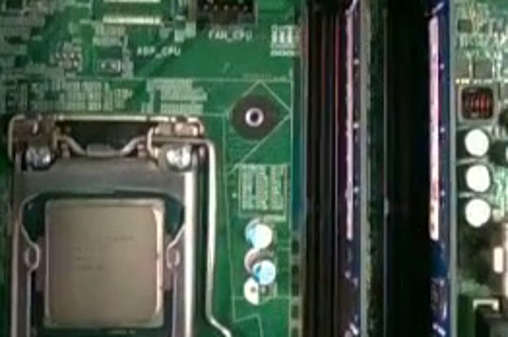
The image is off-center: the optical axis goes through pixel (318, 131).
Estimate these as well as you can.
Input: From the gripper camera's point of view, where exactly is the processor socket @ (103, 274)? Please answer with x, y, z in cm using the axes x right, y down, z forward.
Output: (-5.4, 3.6, 19.4)
